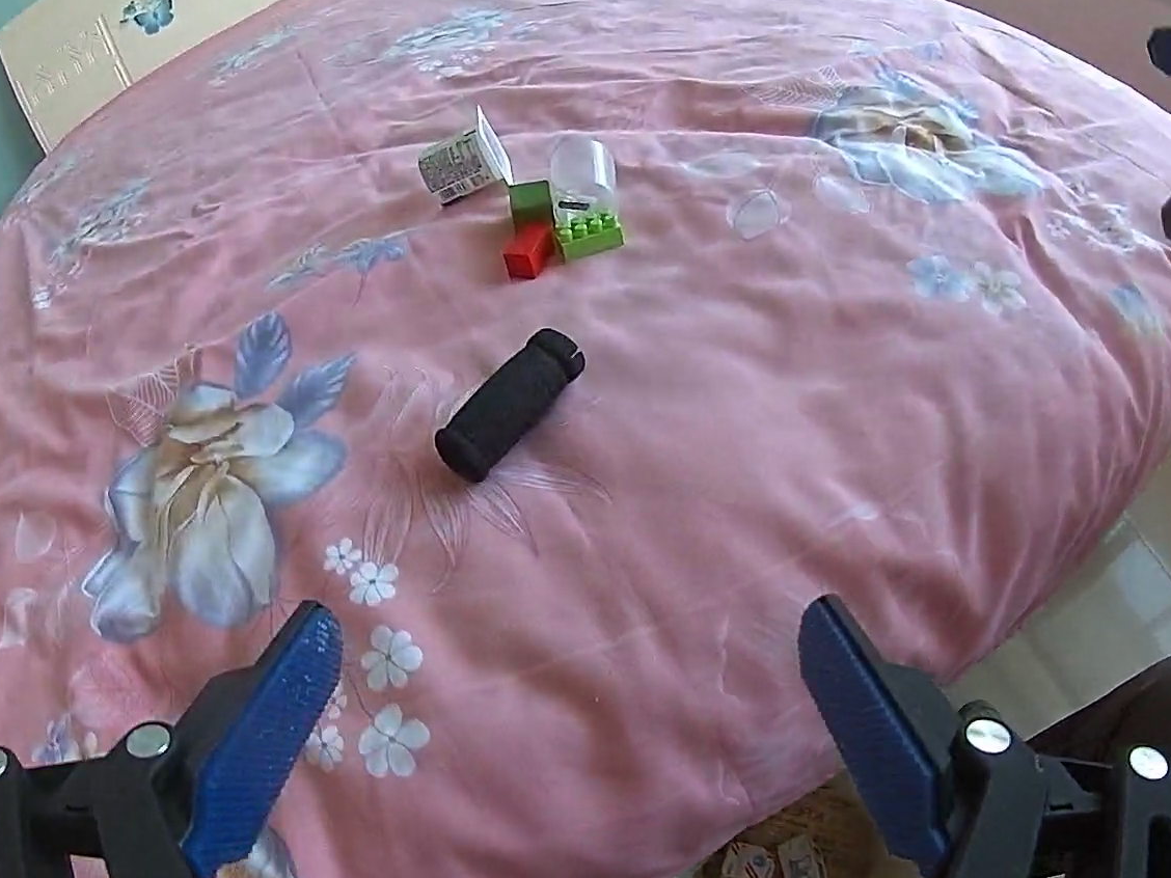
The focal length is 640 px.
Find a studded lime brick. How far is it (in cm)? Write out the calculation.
Location: (594, 234)
Edges: (557, 243), (619, 226)
Size in pixels = sqrt((619 - 557)**2 + (243 - 226)**2) = 64 px
Actual size ~ 4.4 cm
Distance = focal length * actual size / size in pixels = 640 * 4.4 / 64 = 44.0 cm
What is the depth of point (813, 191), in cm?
40.3
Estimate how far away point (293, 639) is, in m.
0.100
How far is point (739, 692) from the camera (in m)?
0.245
